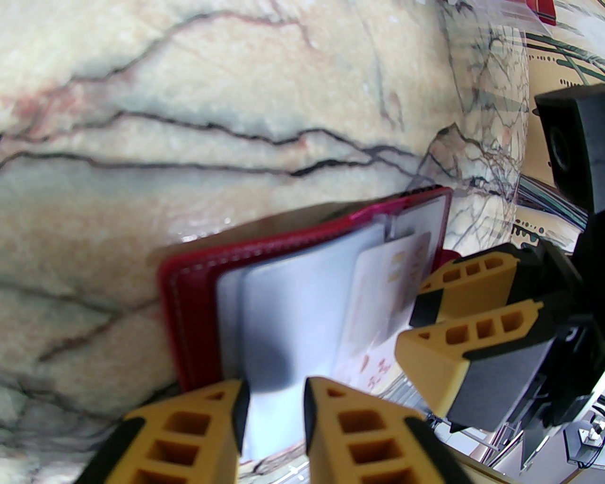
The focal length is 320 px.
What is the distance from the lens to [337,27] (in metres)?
0.075

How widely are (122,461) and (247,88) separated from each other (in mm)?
84

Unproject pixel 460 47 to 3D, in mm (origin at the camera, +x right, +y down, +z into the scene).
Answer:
(108, -107, 132)

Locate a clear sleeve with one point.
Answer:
(293, 322)

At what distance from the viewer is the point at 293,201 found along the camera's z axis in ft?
0.280

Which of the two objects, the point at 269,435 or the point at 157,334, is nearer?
the point at 157,334

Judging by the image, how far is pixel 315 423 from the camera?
6.6 cm

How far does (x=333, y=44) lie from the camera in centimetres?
7.6

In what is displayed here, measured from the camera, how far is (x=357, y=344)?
0.391 ft

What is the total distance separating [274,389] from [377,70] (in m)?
0.111

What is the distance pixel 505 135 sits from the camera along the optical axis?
25.5cm

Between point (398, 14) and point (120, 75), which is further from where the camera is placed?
point (398, 14)

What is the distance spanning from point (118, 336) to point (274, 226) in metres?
0.049

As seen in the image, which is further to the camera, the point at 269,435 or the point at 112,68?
the point at 269,435

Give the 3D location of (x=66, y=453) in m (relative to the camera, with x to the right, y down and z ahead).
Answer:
(-0.063, 0.067, 0.059)

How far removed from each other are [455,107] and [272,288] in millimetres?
146

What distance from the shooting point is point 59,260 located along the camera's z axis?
0.166ft

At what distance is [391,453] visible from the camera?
5.2cm
